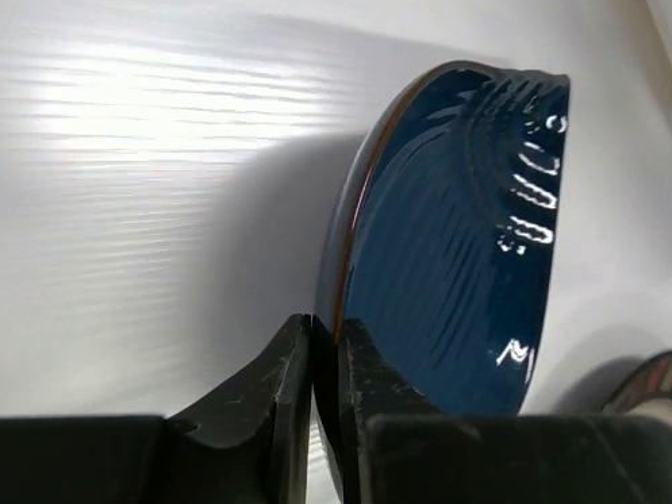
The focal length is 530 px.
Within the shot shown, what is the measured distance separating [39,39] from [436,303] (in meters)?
0.151

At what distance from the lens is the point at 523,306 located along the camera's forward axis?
0.222 m

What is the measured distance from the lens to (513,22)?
26.8cm

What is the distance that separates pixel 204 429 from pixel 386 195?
0.352 ft

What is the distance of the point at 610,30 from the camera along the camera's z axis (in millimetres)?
313

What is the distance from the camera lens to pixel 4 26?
15.4 cm

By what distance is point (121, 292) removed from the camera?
16.9 centimetres

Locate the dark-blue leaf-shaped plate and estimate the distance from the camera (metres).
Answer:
(465, 249), 0.198 metres

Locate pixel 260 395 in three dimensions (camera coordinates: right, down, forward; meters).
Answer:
(-0.013, 0.024, 0.089)

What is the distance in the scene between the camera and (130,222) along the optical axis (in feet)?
0.562

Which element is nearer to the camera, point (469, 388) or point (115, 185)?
point (115, 185)

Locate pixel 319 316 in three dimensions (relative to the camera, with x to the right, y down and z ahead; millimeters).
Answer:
(-4, 17, 138)

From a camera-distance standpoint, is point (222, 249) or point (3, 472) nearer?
point (3, 472)

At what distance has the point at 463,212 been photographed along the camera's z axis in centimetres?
19.4

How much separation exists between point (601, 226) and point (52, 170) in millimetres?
282

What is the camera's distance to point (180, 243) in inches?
7.06

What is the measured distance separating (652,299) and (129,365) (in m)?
0.318

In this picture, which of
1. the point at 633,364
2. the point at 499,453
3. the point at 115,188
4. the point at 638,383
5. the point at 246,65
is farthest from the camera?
the point at 633,364
